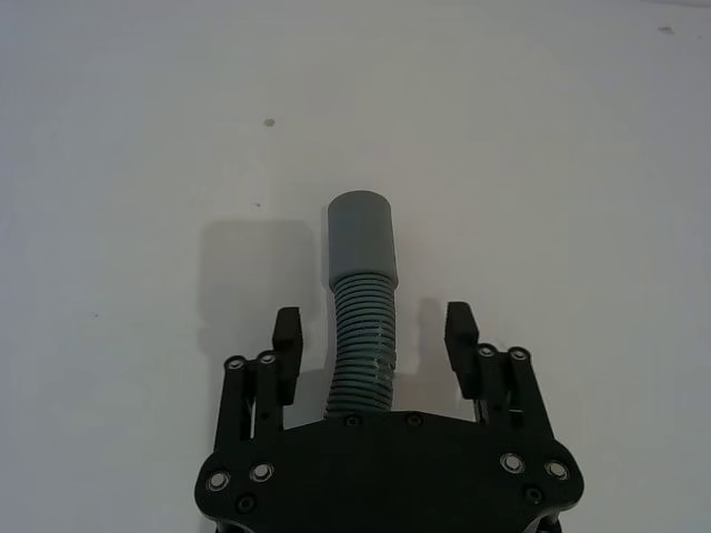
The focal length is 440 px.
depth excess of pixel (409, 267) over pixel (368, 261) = 26 mm
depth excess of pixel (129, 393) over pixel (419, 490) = 58 mm
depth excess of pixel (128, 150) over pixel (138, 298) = 31 mm
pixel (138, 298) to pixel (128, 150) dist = 76 mm
